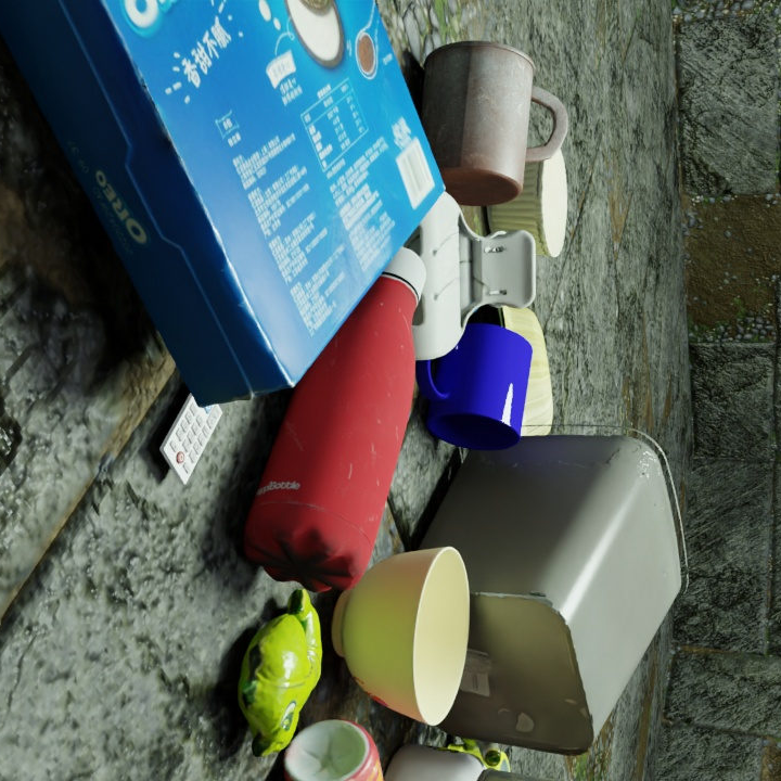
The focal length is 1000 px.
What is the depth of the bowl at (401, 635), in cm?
68.8
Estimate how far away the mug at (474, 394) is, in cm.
84.6
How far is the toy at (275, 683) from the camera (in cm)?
58.5
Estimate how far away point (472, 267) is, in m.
0.695
